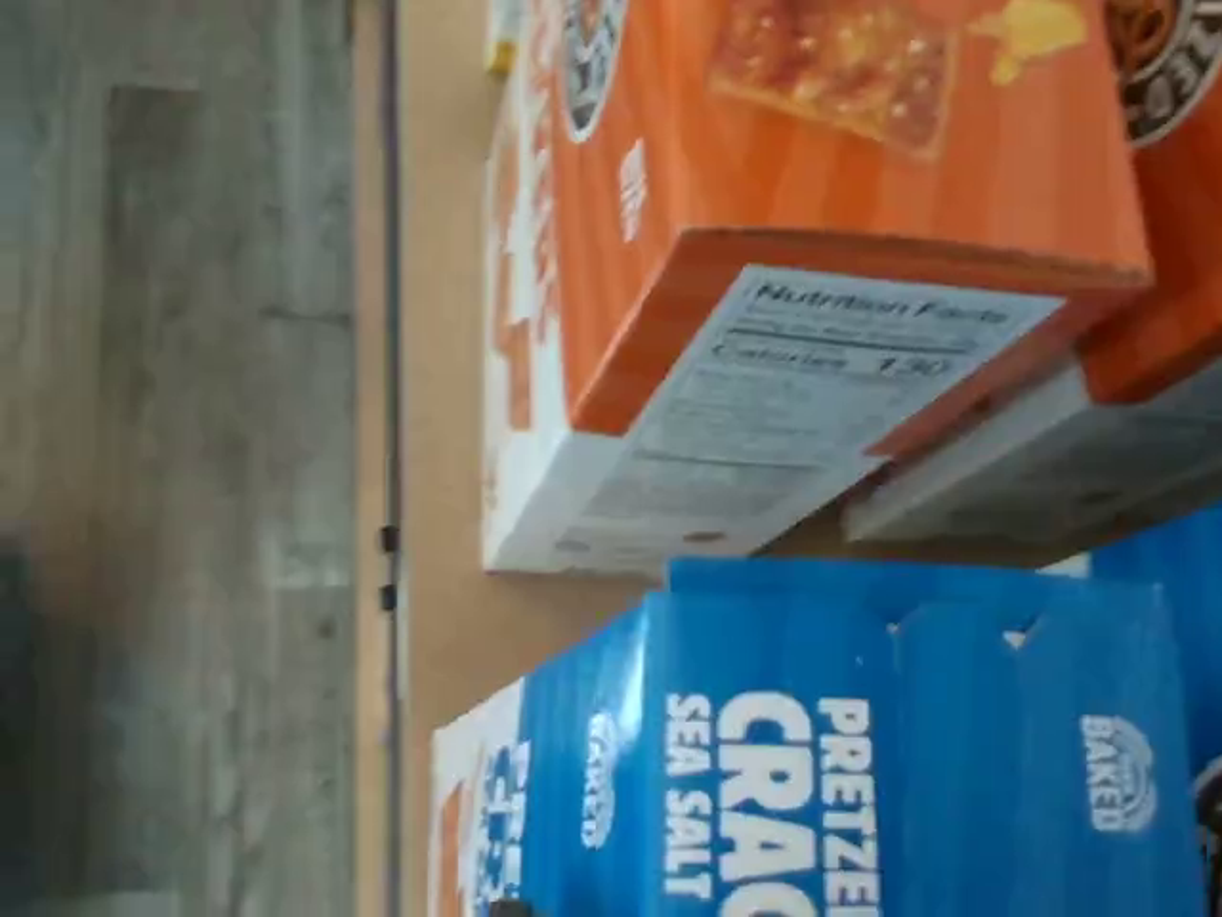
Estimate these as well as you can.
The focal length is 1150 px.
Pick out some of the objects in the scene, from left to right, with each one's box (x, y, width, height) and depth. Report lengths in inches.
1. blue pretzel cracker box: [430, 562, 773, 355]; 5.0 in
2. orange cracker box: [483, 0, 666, 573]; 6.2 in
3. orange cracker box: [846, 0, 376, 543]; 10.6 in

